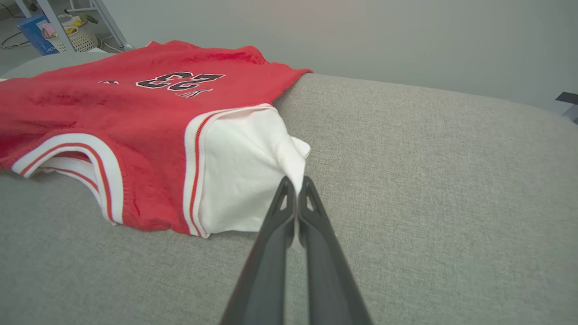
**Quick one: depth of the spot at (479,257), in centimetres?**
17 centimetres

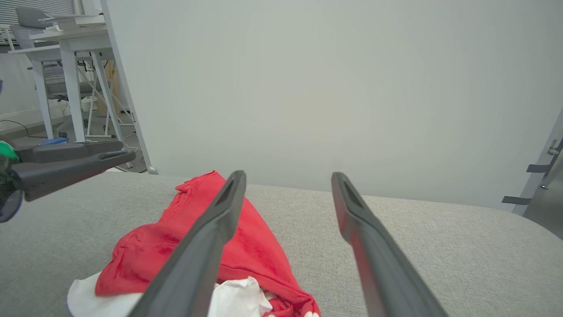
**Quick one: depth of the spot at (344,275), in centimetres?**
25 centimetres

